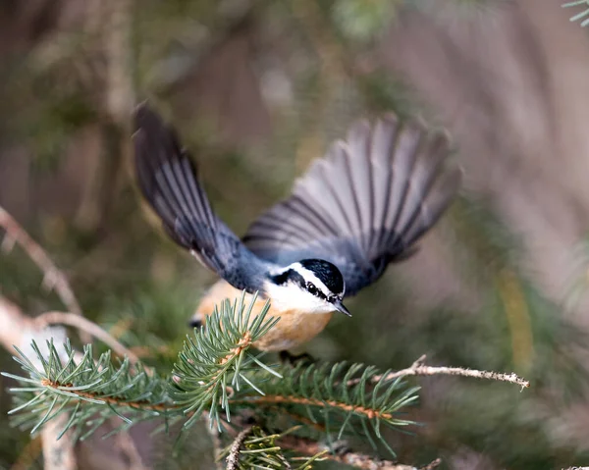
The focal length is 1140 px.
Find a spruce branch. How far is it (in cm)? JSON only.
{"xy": [338, 397], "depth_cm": 32.1}
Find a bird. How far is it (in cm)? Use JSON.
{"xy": [306, 223], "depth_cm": 40.2}
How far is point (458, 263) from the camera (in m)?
0.455
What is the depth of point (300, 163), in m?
0.456
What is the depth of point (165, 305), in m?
0.410
